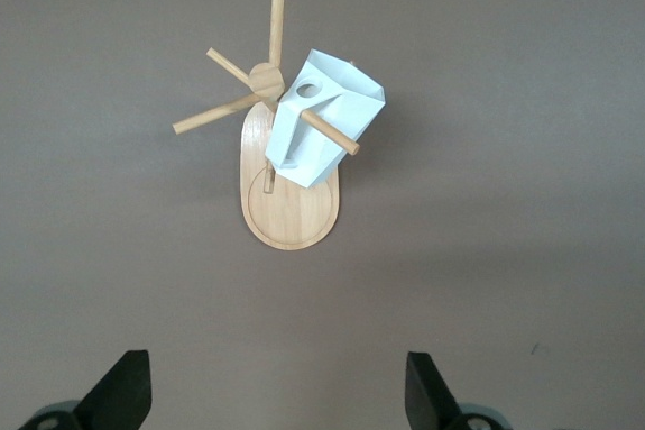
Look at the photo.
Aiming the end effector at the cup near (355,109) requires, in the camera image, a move up.
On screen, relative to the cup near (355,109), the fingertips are lower.
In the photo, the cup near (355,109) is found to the right of the gripper.
